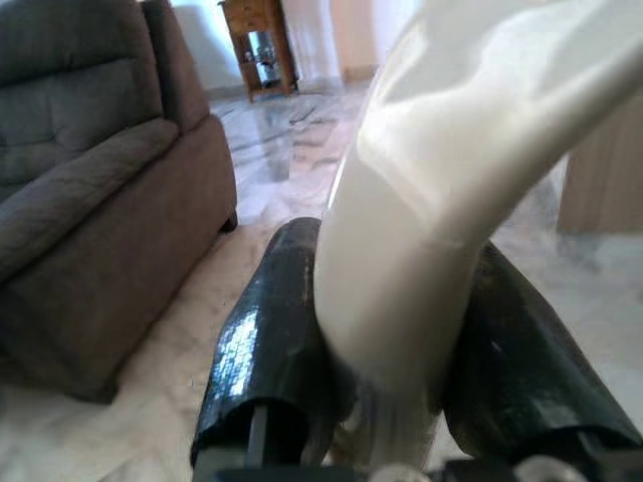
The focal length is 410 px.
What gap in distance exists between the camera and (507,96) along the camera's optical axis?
0.07m

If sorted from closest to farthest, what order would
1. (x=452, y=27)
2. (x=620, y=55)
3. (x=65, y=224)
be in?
(x=620, y=55) < (x=452, y=27) < (x=65, y=224)

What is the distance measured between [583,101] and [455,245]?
0.03 metres

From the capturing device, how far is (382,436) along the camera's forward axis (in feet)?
0.25

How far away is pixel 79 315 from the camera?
3.063ft

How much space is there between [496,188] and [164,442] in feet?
3.63

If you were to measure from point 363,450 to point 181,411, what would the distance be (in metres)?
1.10

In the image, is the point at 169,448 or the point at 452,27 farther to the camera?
the point at 169,448

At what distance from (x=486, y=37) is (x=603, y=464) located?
8.3 cm

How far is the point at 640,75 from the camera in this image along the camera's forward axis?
6.0 cm

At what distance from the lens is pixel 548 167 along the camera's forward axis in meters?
0.07

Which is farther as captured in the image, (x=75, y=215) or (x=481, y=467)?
(x=75, y=215)

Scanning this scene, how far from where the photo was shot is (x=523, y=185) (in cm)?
7.6

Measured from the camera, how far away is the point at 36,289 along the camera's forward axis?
858 millimetres

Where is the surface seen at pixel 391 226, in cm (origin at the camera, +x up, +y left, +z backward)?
(0.2, -1.5, -8.8)

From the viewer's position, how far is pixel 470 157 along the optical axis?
0.246 ft

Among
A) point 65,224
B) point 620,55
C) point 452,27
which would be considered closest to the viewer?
point 620,55

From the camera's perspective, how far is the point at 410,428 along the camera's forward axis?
0.245ft

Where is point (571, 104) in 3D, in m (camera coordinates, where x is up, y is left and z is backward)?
(0.021, -0.040, -0.065)

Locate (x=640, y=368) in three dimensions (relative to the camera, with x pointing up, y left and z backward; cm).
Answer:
(-28.3, -68.7, -87.1)

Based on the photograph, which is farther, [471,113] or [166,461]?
[166,461]
